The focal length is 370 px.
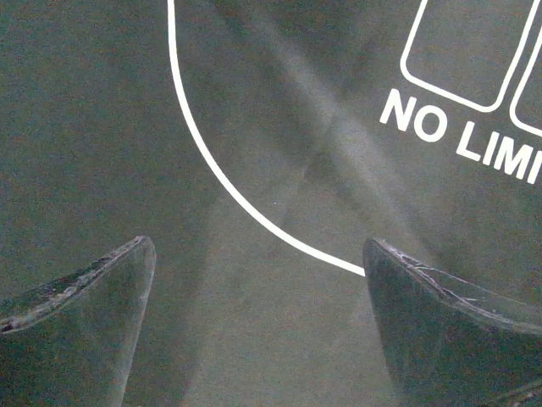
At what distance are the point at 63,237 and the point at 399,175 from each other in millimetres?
208

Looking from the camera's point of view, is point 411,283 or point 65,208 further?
point 65,208

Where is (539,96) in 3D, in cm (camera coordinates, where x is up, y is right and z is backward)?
(6.9, 17.3, -23.9)

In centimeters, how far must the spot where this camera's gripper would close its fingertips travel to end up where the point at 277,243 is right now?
7.5

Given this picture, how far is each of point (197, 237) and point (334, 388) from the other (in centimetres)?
12.7

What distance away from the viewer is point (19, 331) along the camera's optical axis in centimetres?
6.6

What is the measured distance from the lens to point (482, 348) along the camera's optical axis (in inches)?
2.75

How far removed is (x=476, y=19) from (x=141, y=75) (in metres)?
0.213

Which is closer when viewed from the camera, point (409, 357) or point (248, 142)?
point (409, 357)

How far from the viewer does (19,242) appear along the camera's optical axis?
0.209m

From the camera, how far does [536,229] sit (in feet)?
0.786

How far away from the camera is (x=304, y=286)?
226 mm

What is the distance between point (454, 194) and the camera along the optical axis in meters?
0.234

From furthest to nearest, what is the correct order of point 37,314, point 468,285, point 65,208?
point 65,208
point 468,285
point 37,314

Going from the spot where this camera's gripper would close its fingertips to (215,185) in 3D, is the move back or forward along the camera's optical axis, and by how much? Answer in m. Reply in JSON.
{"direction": "forward", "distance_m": 0.070}

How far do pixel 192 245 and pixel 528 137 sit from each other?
225mm

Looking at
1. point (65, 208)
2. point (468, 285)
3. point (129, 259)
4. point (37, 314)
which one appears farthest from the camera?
point (65, 208)

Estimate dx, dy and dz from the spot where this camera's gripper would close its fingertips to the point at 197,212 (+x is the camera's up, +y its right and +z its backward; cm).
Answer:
(1.3, -3.8, -7.0)

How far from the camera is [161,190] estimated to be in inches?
8.53

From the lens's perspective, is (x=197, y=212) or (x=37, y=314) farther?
(x=197, y=212)

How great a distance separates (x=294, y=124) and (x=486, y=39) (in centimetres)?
13.6

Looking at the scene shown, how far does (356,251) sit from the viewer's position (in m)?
0.228

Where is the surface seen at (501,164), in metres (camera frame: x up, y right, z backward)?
(0.025, 0.148, -0.237)

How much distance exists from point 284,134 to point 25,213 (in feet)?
0.528

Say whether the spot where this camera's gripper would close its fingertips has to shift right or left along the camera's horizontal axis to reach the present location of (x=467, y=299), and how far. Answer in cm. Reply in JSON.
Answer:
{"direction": "right", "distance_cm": 5.2}

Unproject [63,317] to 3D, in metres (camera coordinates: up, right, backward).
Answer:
(-0.026, -0.047, -0.081)

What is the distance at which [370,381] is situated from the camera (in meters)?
0.230
